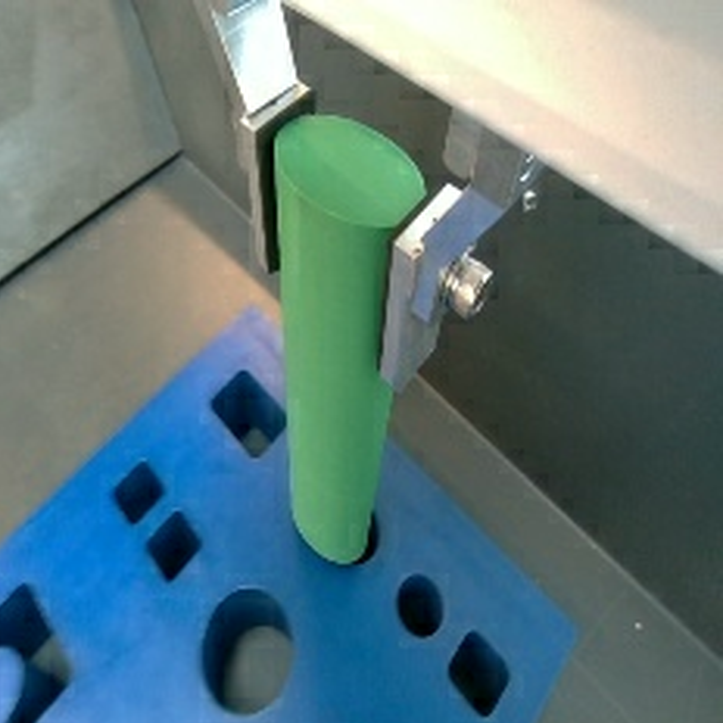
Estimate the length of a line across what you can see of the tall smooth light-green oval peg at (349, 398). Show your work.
Physical size ≈ 14.7 cm
Edges: (349, 123), (349, 559)
Size in the image = 559 − 123 = 436 px
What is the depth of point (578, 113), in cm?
6.9
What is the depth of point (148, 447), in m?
0.276
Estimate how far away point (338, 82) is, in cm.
31.2
